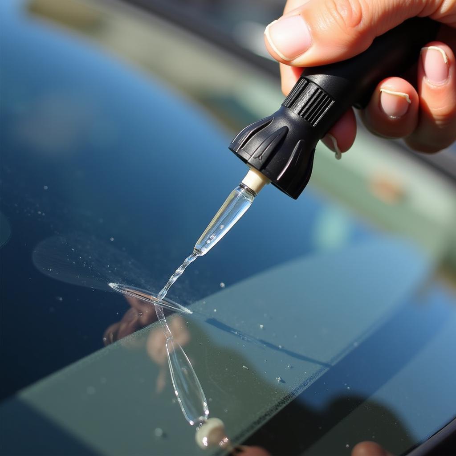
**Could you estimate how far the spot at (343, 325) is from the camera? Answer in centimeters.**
It's roughly 26.5 centimeters from the lens.

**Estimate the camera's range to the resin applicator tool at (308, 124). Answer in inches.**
9.9 inches or so.

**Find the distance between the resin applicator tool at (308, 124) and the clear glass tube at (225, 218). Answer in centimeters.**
Around 3.9 centimeters, point to point.

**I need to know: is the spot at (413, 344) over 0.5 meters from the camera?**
No.

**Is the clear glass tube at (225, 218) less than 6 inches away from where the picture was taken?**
No.

